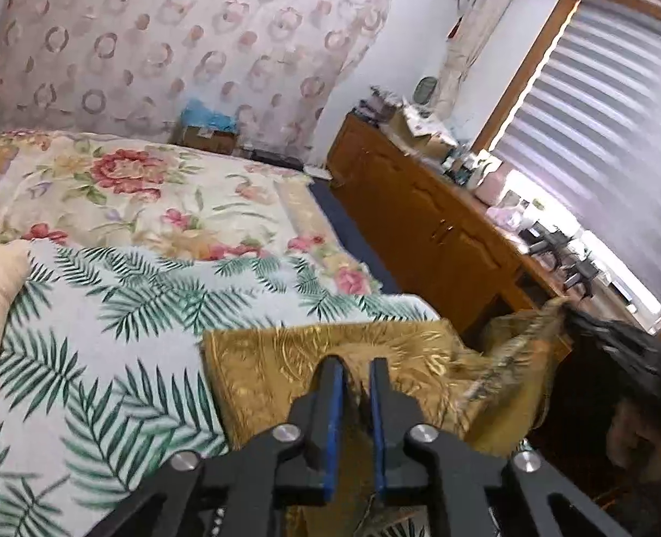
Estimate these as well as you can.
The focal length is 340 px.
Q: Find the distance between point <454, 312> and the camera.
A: Roughly 137.9 cm from the viewpoint.
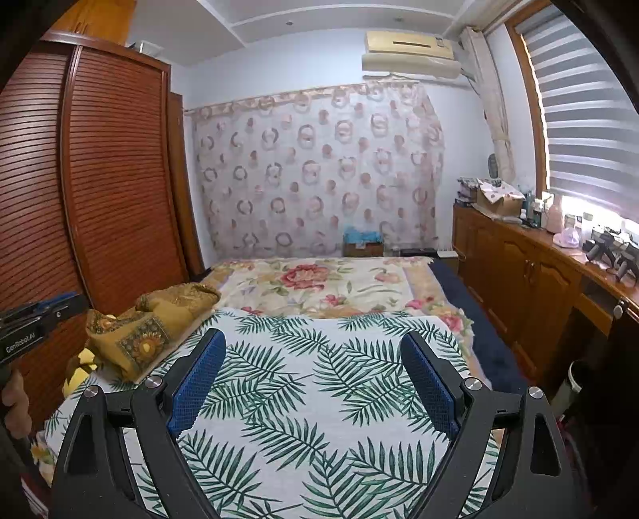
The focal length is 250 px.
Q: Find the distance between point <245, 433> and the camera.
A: Roughly 25.2 cm from the viewpoint.
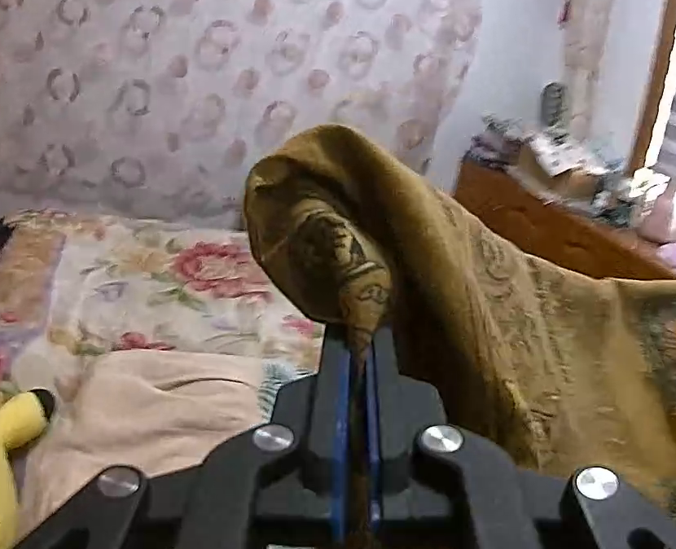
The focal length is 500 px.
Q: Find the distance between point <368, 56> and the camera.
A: Roughly 206.2 cm from the viewpoint.
